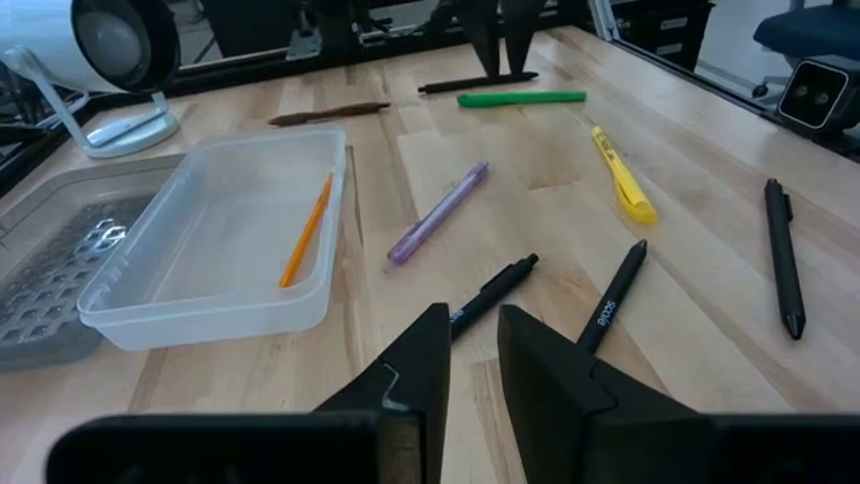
Between the claim that the green pen seen at x=522, y=97 is further left than the orange pencil seen at x=307, y=229 and the claim that the orange pencil seen at x=307, y=229 is further left than the green pen seen at x=522, y=97, which is correct, the second claim or the first claim? the second claim
If the screen darkens row by row starting at the top, which of the orange pencil seen at x=307, y=229 or the green pen seen at x=522, y=97 goes dark first? the green pen
Which way do you tap the green pen seen at x=522, y=97, right or left in this view, to open the gap between it and the orange pencil seen at x=307, y=229? right
When painting this scene from back to front, would the orange pencil seen at x=307, y=229 be painted after the green pen seen at x=522, y=97? yes
Consider two claims. First: the orange pencil seen at x=307, y=229 is farther from the lens than the green pen seen at x=522, y=97. Second: the green pen seen at x=522, y=97 is farther from the lens than the orange pencil seen at x=307, y=229. Which one is correct, the first claim or the second claim? the second claim
